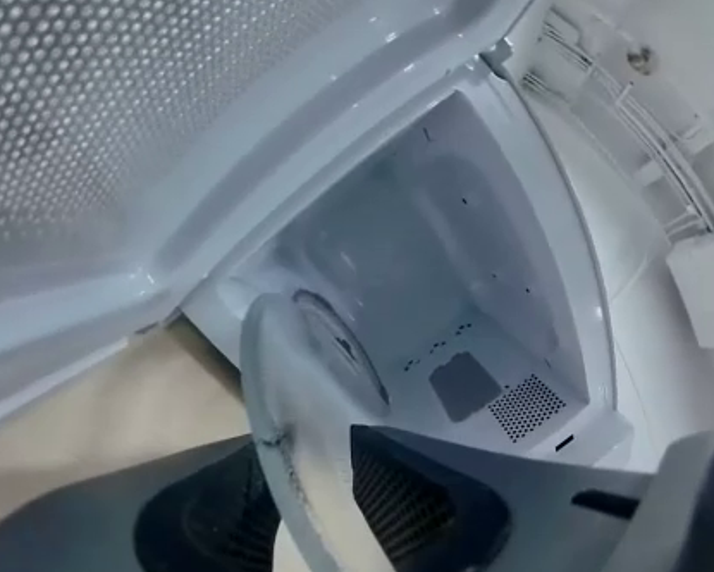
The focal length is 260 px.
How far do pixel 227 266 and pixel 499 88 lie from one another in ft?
0.59

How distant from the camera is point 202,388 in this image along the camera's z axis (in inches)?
5.40

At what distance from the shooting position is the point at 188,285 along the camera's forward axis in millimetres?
110

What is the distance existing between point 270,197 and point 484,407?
0.998 feet

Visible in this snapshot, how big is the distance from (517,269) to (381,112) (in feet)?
0.74

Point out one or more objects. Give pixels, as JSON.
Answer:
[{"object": "perforated window", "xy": [102, 74]}]

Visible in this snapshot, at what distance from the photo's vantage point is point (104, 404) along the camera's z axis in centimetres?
7.6

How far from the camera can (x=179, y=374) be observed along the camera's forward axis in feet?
0.42

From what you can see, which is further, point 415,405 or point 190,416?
point 415,405

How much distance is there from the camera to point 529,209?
5.73 inches

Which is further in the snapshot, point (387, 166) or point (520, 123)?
point (387, 166)

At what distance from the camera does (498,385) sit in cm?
28.5

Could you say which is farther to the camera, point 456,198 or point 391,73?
point 456,198

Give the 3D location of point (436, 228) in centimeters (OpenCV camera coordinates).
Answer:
(11.1, -8.0, 35.9)

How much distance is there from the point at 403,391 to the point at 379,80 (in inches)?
14.89

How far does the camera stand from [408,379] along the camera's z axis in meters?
0.39

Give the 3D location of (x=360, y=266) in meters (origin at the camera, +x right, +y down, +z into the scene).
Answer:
(0.006, -0.031, 0.406)

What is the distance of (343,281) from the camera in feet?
1.35
